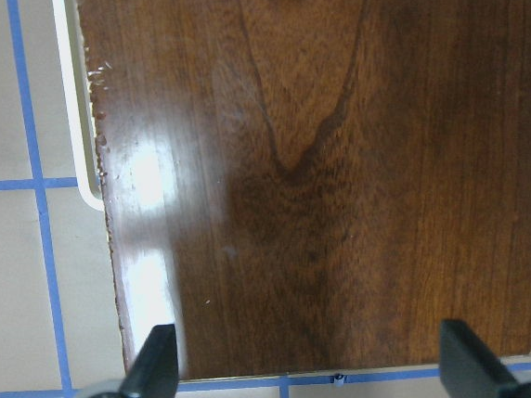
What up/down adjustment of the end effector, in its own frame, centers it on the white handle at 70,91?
9.9 centimeters up.
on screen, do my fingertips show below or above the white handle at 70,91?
Below.
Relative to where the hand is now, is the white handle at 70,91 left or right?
left
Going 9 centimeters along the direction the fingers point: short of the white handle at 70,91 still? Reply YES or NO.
YES.
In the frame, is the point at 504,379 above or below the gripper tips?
Below.
